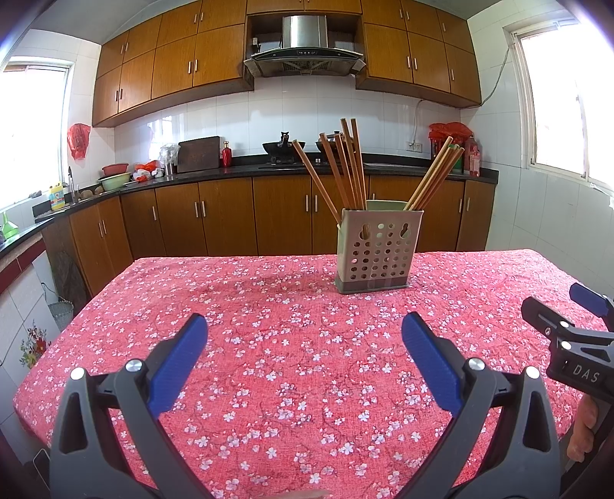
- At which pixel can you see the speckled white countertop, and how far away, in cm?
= Speckled white countertop not visible
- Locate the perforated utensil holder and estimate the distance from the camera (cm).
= 378,250, 37 cm
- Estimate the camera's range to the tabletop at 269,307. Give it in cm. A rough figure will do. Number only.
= 35
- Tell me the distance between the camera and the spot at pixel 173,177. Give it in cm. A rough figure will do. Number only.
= 156
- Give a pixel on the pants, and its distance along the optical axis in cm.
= No pants in view
